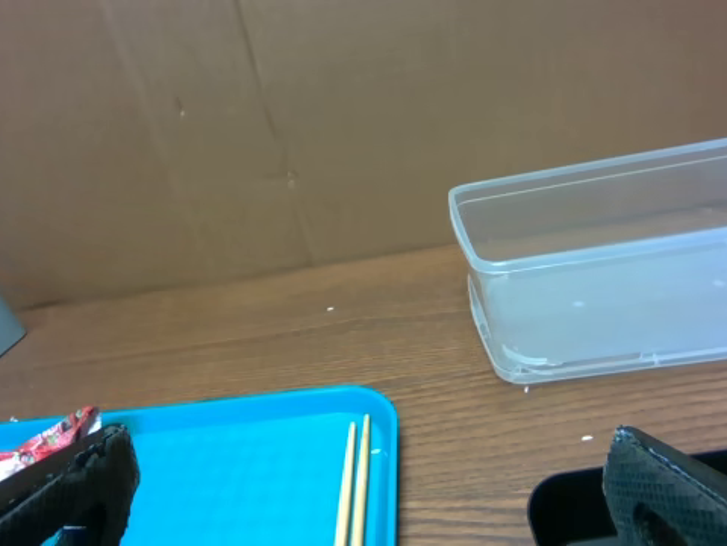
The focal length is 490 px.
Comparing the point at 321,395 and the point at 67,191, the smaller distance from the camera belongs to the point at 321,395.
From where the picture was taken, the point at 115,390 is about 48.4 centimetres away.
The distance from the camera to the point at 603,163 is 46.6 centimetres.
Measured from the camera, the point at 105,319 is 64.6 centimetres away.
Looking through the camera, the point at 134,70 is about 55.9 centimetres away.
